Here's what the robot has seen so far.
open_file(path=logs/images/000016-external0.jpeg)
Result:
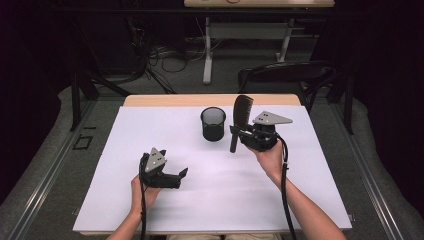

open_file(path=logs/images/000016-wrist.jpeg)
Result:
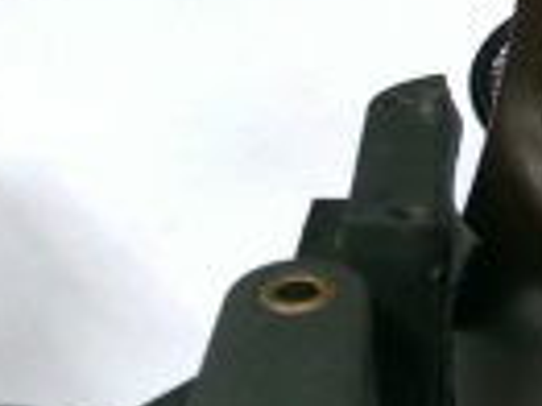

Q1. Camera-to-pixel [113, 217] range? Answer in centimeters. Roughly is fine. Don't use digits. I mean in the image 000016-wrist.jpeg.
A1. thirty-eight centimetres

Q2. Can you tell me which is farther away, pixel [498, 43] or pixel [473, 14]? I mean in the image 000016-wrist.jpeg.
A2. pixel [473, 14]

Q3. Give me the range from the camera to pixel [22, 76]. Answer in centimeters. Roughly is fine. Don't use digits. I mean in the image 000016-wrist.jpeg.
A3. forty-seven centimetres

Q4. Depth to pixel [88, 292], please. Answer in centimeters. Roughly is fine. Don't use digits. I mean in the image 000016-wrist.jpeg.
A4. thirty-five centimetres

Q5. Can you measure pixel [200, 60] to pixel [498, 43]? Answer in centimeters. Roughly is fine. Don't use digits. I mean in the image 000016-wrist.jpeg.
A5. twenty-two centimetres

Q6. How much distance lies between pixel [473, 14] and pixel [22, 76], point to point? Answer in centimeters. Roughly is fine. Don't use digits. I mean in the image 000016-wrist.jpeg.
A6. twenty-two centimetres

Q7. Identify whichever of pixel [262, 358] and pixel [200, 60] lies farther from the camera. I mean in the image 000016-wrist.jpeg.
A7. pixel [200, 60]

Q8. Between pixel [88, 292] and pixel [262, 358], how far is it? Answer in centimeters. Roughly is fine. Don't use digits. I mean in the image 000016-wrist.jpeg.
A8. twenty-nine centimetres

